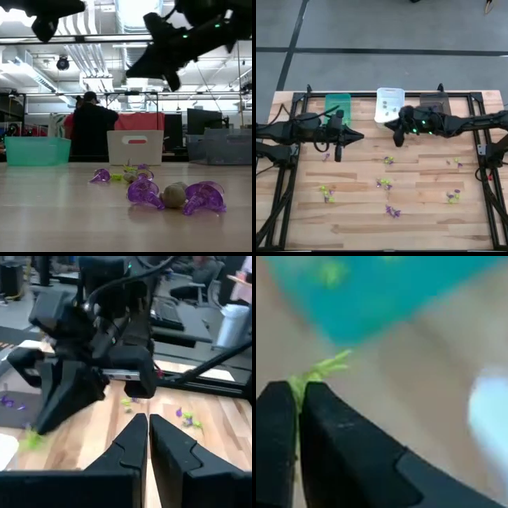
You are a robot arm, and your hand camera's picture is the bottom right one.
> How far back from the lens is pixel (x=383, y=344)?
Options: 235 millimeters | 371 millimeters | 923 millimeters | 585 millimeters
371 millimeters
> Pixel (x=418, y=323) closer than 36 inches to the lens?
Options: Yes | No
Yes
